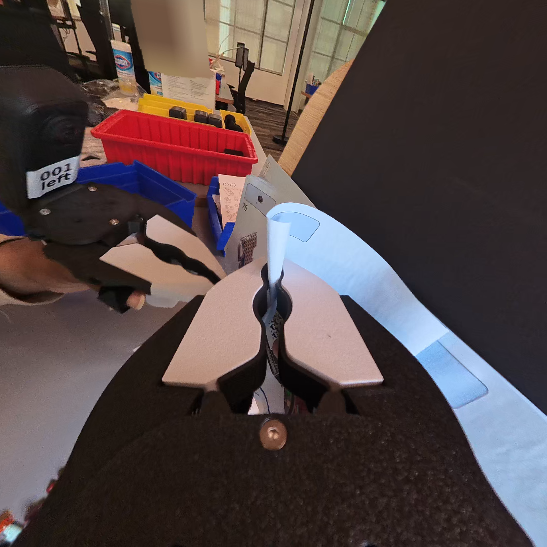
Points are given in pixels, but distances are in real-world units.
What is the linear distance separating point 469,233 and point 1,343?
50.8 cm

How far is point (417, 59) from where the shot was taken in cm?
12.4

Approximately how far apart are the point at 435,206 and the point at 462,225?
0.016 m

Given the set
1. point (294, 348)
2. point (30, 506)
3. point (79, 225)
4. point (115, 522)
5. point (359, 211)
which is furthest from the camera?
point (30, 506)

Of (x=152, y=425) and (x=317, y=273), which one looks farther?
(x=317, y=273)

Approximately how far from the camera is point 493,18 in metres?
0.101

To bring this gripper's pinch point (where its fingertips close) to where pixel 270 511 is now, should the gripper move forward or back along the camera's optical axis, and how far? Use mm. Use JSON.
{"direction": "back", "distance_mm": 105}

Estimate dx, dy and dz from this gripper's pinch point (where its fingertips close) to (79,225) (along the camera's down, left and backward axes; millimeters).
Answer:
(-27, 142, -25)

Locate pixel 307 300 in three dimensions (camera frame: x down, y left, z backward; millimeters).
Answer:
(11, -14, -93)

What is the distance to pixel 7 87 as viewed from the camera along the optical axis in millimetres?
111

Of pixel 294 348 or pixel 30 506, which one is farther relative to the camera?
pixel 30 506

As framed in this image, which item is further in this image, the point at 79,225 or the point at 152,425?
the point at 79,225

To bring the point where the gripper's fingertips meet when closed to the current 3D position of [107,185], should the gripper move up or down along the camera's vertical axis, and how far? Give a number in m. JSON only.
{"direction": "up", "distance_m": 0.068}

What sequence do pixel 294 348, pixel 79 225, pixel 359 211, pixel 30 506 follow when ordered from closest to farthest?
pixel 294 348 → pixel 359 211 → pixel 79 225 → pixel 30 506

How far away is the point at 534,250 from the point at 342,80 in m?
0.155

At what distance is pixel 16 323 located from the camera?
330mm

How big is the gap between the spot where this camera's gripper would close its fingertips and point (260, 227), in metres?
0.071

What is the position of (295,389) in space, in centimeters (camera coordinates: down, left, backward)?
(3.7, -0.7, -7.3)

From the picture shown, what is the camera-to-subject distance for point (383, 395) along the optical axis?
6.1 cm

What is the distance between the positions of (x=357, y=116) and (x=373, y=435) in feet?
0.567

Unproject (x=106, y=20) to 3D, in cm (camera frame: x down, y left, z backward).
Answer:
(-204.4, 135.1, -185.5)

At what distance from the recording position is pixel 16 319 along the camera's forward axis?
1.095 ft

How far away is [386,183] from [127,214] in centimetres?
19.6

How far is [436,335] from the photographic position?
9.5 centimetres

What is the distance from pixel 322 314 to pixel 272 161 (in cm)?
17.4

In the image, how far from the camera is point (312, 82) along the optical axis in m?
3.149

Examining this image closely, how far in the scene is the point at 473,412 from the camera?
0.275 feet
